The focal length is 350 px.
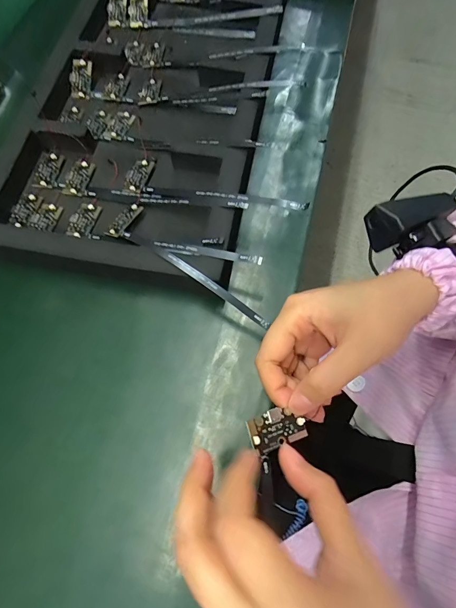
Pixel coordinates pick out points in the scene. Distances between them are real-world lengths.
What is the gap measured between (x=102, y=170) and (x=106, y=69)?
4.81 inches

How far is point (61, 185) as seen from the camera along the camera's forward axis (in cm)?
33.5

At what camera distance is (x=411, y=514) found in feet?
0.970

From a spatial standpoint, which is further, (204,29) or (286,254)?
(204,29)

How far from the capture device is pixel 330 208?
119.8 cm

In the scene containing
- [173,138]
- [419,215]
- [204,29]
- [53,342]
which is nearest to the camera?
[419,215]

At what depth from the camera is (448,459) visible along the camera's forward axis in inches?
9.36

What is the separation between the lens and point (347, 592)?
13.8cm

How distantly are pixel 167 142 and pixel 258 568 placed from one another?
0.333 m

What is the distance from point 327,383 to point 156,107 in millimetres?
329

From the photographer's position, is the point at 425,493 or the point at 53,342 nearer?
the point at 425,493

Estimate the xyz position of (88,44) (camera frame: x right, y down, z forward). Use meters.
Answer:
(-0.142, -0.267, 0.372)

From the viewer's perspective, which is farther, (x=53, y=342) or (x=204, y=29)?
(x=204, y=29)

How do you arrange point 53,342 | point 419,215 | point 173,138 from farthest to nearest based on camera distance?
point 173,138, point 53,342, point 419,215

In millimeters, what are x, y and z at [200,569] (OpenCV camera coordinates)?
(-11, 108, 141)

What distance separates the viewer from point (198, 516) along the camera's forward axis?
0.156 metres

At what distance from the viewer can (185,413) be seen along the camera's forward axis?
0.268 meters

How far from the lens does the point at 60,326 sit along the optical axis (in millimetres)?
298

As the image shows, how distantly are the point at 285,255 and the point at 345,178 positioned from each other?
1.126m

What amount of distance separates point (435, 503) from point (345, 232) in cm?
106.7

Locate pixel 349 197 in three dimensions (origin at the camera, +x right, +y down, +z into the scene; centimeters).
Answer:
(45.1, -39.2, 125.9)

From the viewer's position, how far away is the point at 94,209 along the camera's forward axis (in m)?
0.324

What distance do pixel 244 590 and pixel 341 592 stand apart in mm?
41
